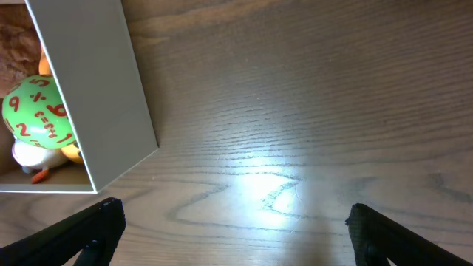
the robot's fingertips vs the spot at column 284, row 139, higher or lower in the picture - lower
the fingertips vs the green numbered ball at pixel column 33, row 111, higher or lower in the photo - lower
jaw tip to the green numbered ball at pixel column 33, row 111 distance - 0.204 m
